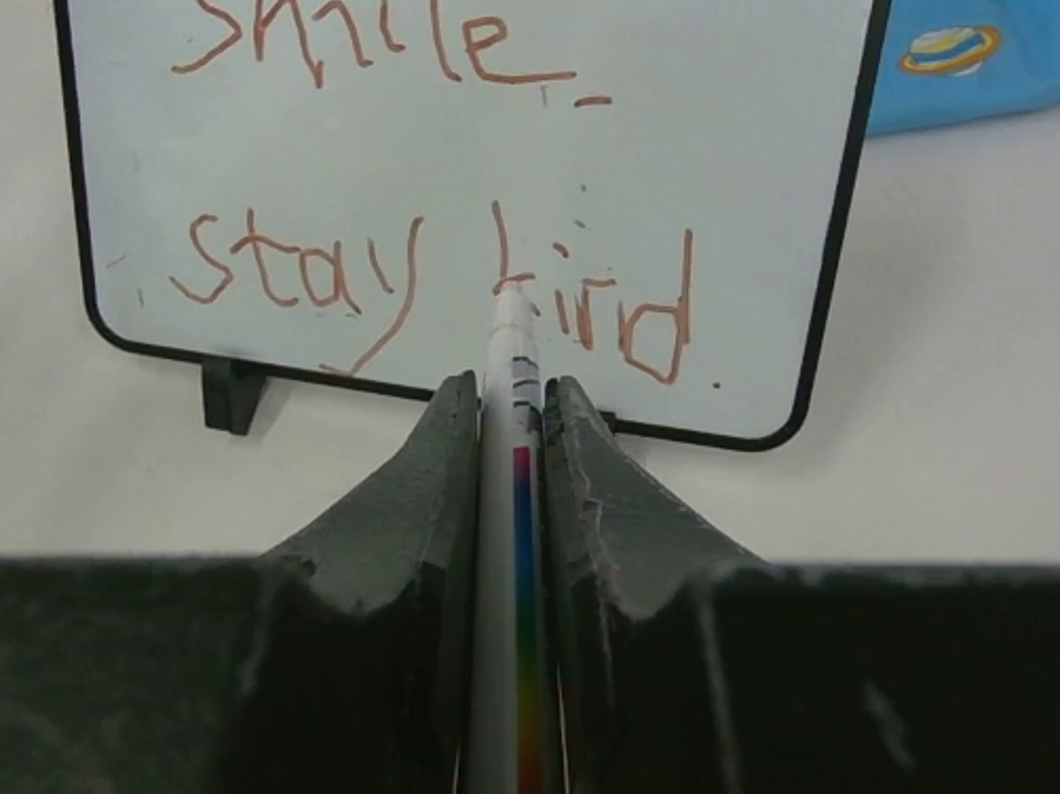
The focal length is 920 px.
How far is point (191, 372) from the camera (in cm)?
40.3
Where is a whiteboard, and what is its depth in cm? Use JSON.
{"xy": [469, 55], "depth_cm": 31.6}
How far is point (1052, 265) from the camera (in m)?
0.428
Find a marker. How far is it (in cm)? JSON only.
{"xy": [505, 752], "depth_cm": 8.6}
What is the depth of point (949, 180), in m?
0.461
